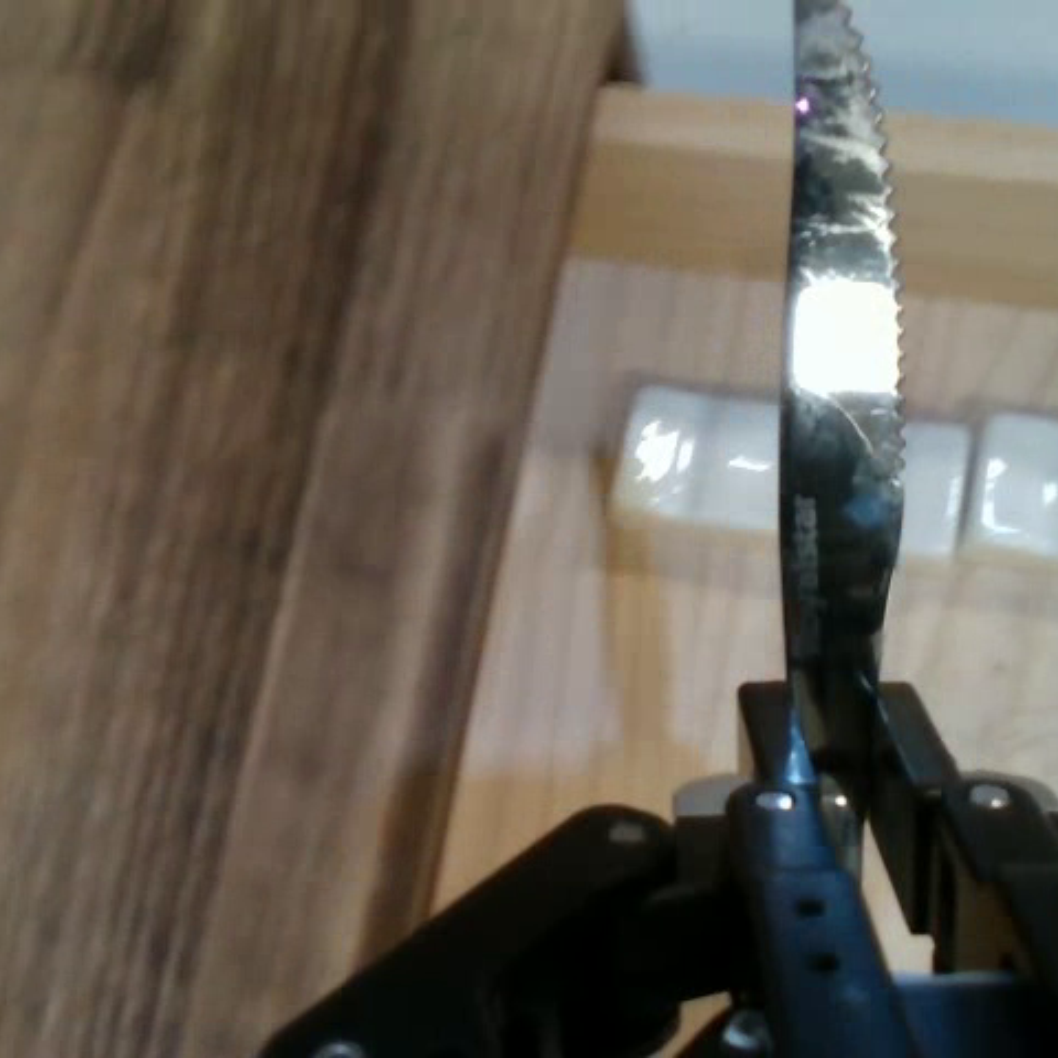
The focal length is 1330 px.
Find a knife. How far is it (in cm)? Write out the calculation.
Location: (840, 406)
Edges: (781, 408), (900, 409)
Span in the image = √((900 - 781)² + (409 - 408)²) = 119 px
Actual span ≈ 1.4 cm
Distance = focal length × actual span / span in the image = 1330 × 1.4 / 119 = 15.6 cm
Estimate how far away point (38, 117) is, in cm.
36.8
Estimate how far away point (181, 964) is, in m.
0.315
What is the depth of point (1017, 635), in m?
0.404
